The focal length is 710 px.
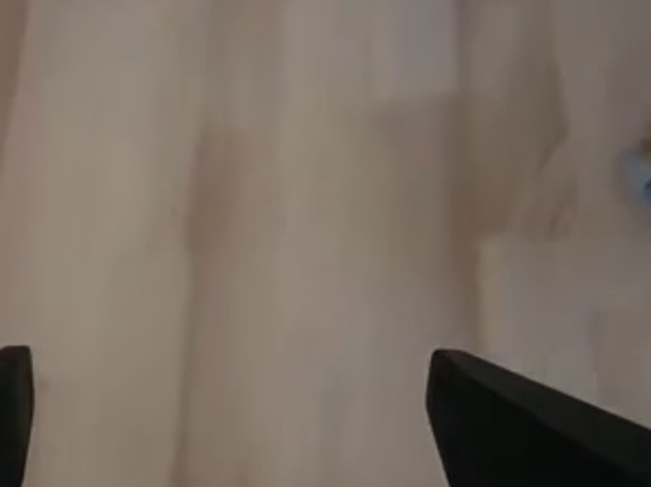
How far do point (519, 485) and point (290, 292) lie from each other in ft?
0.864

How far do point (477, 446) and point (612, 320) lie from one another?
0.274m

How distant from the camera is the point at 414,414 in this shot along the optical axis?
0.332m

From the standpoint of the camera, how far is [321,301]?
1.145 ft

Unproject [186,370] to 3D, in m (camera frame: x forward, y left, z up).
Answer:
(0.334, 0.067, -0.062)

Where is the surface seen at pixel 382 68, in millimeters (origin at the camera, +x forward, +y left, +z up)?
(397, -29, 95)

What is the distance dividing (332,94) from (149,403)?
0.623 feet

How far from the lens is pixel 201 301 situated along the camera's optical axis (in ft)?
1.137

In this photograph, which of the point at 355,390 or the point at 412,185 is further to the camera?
the point at 412,185

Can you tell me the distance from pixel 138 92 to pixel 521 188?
0.684 ft

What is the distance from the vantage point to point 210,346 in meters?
0.339

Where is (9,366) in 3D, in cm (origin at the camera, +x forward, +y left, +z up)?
(8.8, 4.2, -1.6)

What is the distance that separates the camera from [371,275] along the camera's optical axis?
35.5 cm

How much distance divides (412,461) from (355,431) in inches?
1.08

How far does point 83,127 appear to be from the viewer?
0.381 meters

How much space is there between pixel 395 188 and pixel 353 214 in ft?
0.082

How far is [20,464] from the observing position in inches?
3.51

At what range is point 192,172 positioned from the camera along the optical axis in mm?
372

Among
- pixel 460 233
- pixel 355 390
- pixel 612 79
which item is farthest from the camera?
pixel 612 79

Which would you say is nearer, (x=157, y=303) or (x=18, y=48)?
(x=157, y=303)

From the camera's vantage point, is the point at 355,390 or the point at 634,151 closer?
the point at 355,390

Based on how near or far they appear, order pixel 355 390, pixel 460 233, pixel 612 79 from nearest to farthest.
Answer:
1. pixel 355 390
2. pixel 460 233
3. pixel 612 79

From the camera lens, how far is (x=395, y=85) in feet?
1.291
